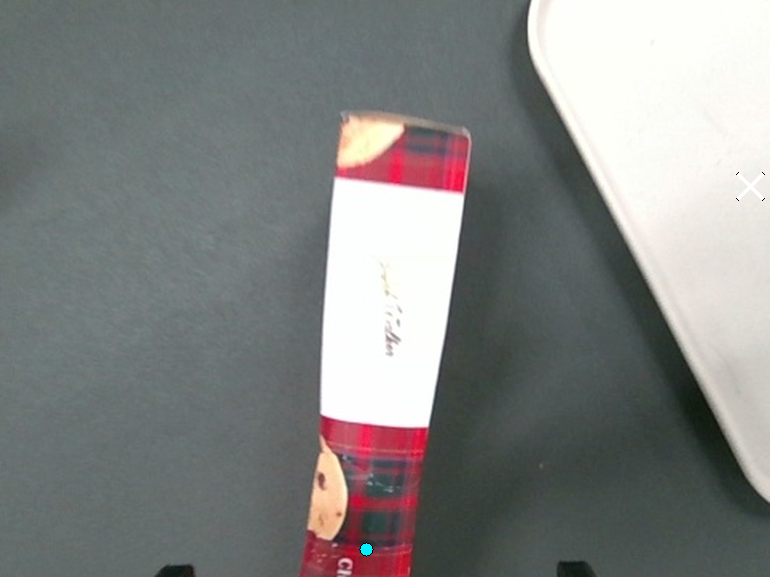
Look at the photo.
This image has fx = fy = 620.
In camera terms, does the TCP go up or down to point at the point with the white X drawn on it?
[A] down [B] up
[B] up
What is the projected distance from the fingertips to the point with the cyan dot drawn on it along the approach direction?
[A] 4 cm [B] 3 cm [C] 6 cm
[B] 3 cm
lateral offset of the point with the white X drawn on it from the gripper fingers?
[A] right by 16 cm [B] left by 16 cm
[A] right by 16 cm
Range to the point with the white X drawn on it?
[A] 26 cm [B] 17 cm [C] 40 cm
[A] 26 cm
